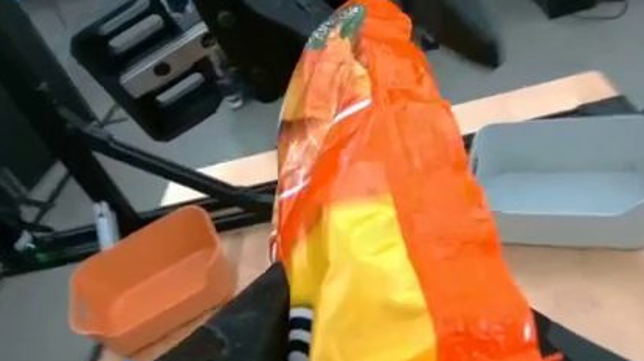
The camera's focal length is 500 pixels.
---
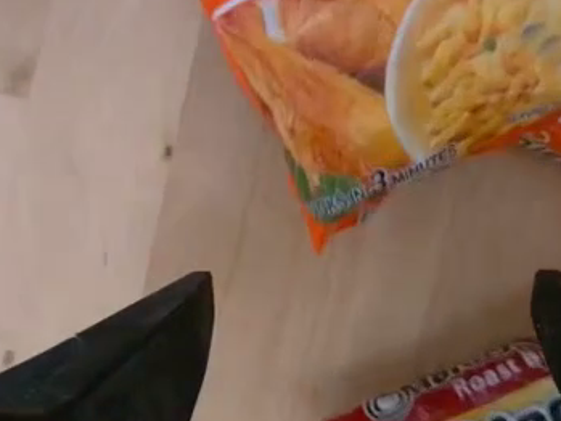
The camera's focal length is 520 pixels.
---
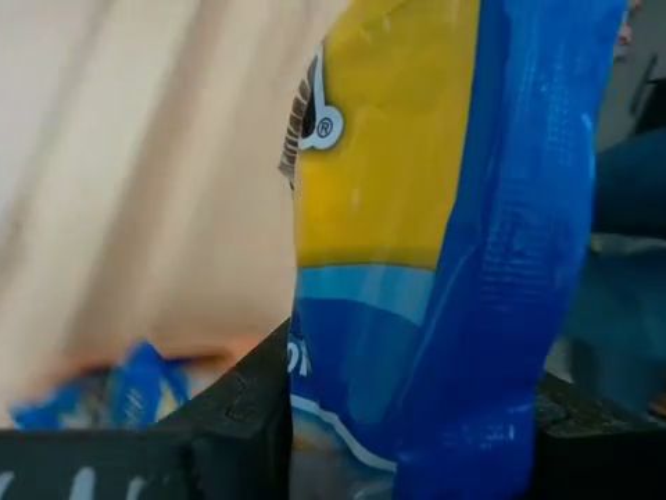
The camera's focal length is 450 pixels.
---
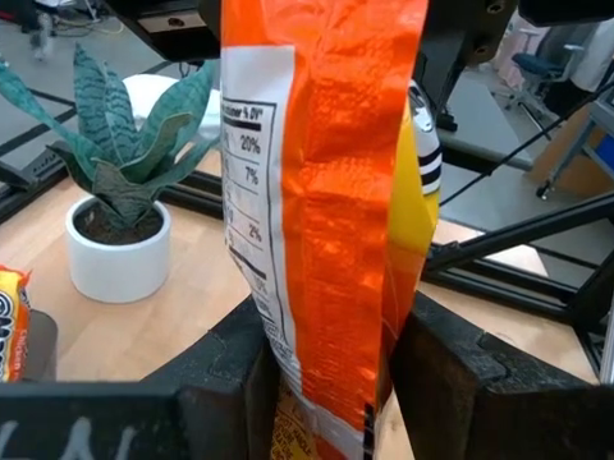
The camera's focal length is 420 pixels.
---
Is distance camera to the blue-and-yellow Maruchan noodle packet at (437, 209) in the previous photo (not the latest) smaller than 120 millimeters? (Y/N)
Y

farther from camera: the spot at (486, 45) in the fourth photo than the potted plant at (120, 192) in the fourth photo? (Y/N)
N

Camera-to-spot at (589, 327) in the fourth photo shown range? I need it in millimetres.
From the lens, the spot at (589, 327) in the fourth photo shown is about 558 millimeters away.

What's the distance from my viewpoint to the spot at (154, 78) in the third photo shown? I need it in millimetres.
The spot at (154, 78) in the third photo shown is at a depth of 273 millimeters.

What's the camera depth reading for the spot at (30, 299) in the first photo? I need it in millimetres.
The spot at (30, 299) in the first photo appears at a camera distance of 2192 millimeters.

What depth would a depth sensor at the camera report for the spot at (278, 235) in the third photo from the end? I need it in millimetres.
The spot at (278, 235) in the third photo from the end has a depth from the camera of 171 millimeters.

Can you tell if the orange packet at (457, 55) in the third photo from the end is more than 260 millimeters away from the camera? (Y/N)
N

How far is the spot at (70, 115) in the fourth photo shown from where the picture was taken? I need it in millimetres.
The distance from the camera to the spot at (70, 115) in the fourth photo shown is 2410 millimeters.

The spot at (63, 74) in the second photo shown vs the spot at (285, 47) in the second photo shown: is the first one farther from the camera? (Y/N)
Y

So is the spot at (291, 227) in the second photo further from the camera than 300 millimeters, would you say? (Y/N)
N

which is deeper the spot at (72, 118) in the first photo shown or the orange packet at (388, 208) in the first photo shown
Of the spot at (72, 118) in the first photo shown and the orange packet at (388, 208) in the first photo shown, the one with the larger depth is the spot at (72, 118) in the first photo shown.

